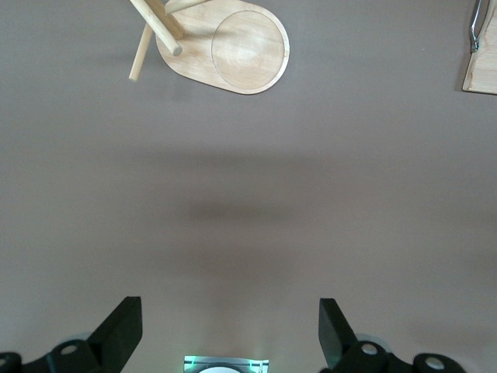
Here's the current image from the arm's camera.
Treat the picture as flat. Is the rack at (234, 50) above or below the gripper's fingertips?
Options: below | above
above
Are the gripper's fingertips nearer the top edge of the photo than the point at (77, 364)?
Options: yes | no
yes
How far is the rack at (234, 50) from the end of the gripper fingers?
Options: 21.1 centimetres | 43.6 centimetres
43.6 centimetres
